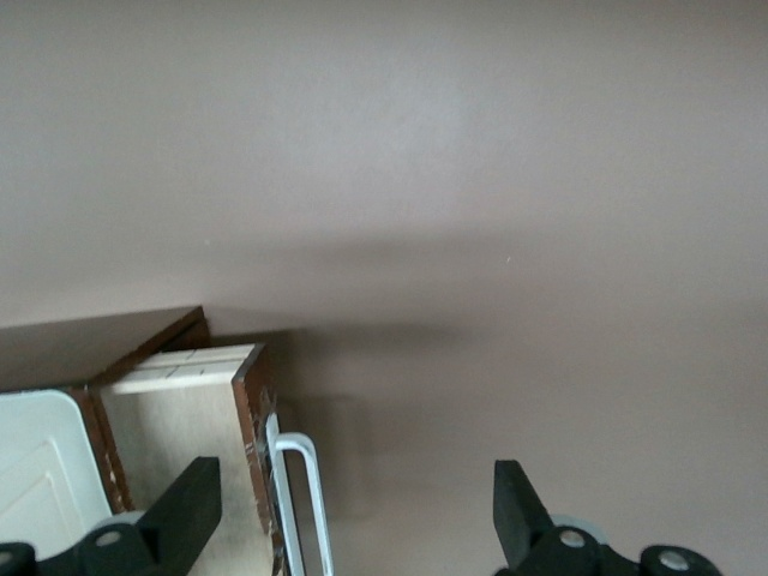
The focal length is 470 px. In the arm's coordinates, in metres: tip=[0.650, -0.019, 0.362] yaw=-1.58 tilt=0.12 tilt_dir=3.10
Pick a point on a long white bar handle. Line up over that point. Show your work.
Long white bar handle: at (279, 441)
Spot straight below the gripper: (375, 250)
Offset right in the picture ≈ -0.084 m
Offset up in the picture ≈ -0.137 m
Picture right, in the arm's axes = (cos(yaw), sin(yaw)) = (cos(-1.58), sin(-1.58)) = (-0.009, -1.000)
Picture up, in the arm's axes = (-sin(yaw), cos(yaw)) = (1.000, -0.009)
Move = offset right × picture right + offset up × picture up = -0.084 × (-0.009, -1.000) + (-0.137) × (1.000, -0.009) = (-0.136, 0.085) m
Goal = tip + move = (0.650, -0.019) + (-0.136, 0.085) = (0.514, 0.066) m
Distance to move = √((-0.136)² + 0.085²) = 0.160 m
Lined up to begin with (within 0.02 m)? 0.160 ≥ 0.02, so no
